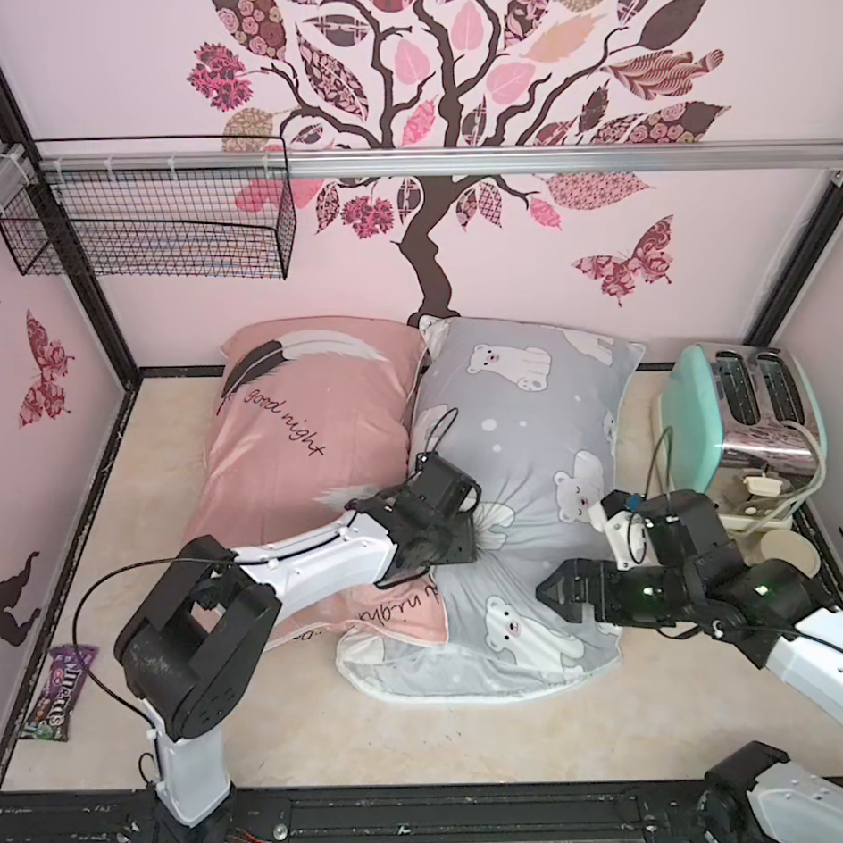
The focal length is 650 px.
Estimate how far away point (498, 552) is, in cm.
86.5
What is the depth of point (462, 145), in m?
0.958
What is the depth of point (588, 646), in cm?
83.0
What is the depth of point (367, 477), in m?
0.896
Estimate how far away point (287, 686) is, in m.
0.869
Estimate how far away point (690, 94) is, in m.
0.903
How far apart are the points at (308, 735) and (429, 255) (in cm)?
76.1
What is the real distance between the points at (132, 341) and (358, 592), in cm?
71.7
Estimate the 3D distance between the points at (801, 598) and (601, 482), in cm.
40.2
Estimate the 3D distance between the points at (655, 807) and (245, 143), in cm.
102.9
